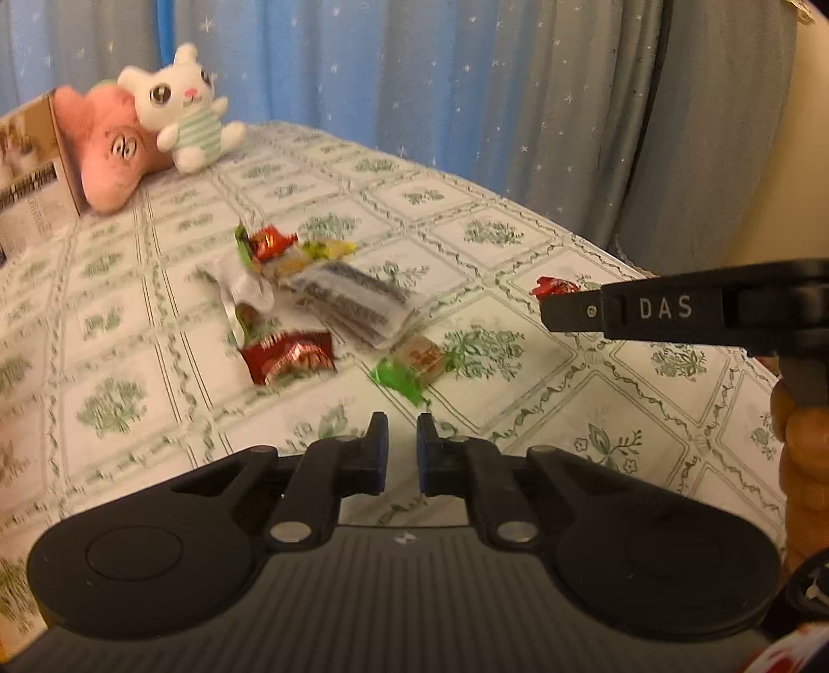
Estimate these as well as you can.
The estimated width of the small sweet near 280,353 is 22 mm.
